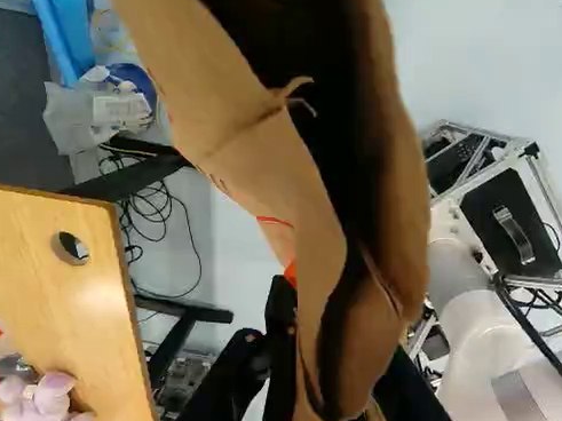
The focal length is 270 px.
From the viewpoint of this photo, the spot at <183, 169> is 1.28 m away.
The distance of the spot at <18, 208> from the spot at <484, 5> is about 1.36 m.
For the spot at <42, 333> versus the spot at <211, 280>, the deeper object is the spot at <211, 280>.
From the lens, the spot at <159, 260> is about 1.51 m away.
